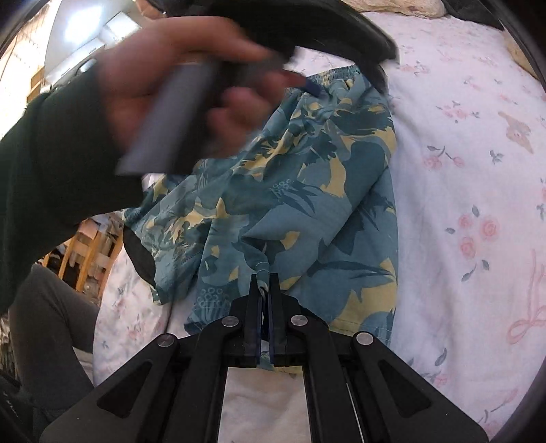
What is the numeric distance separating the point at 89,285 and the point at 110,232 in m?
0.517

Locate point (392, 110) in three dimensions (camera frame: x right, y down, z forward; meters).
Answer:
(0.147, -0.134, 0.182)

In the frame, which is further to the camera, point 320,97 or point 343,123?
point 320,97

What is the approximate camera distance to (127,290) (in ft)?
0.956

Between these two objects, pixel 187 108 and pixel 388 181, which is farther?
pixel 388 181

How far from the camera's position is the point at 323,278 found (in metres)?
0.140

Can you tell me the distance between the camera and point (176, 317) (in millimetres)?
215

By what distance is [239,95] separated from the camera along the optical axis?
91 mm

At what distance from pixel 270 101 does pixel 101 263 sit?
5.794 ft

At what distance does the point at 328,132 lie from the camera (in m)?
0.178

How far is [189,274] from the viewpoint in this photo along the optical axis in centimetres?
20.7

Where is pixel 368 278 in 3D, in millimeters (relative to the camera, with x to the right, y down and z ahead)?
(68, 34, 124)

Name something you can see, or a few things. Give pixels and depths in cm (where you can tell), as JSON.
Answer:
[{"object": "shorts", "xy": [307, 191], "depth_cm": 15.2}, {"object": "flowered bedsheet", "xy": [461, 170]}]

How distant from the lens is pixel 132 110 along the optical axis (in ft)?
0.240

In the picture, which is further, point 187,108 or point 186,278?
point 186,278

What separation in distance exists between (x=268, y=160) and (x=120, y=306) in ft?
1.097

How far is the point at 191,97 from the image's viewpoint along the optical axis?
0.079 meters

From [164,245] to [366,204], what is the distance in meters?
0.238
